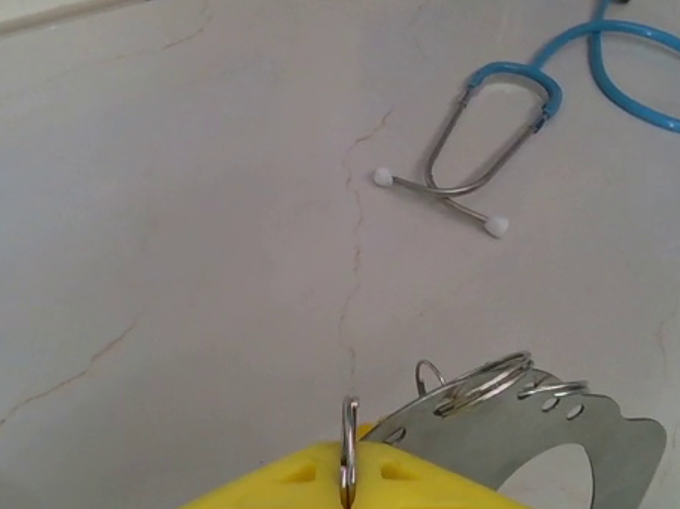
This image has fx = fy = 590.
From the viewpoint of this photo, the spot at column 21, row 484 is 23.7 cm away.
Going straight from the spot at column 21, row 484 to the spot at column 458, row 114 covers 33.1 cm.
The distance between the lens and the spot at column 65, row 91 is 39.7 cm.
The direct distance between the spot at column 604, row 103 and the spot at column 65, row 91 works out to 38.7 cm.
The spot at column 127, row 385 is at a depth of 26.8 cm.
The spot at column 368, row 375 and the spot at column 366, row 382 sit about 0.4 cm from each other.
Measured from the camera, the farther of the spot at column 368, row 375 and the spot at column 604, row 103 is the spot at column 604, row 103.
Of the spot at column 458, row 114 and the spot at column 366, row 382, nearest the camera position is the spot at column 366, row 382.
